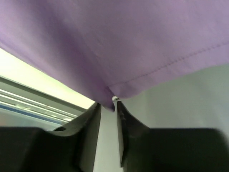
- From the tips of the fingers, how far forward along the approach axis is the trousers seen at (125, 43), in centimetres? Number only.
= 1
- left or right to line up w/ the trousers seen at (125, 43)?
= right
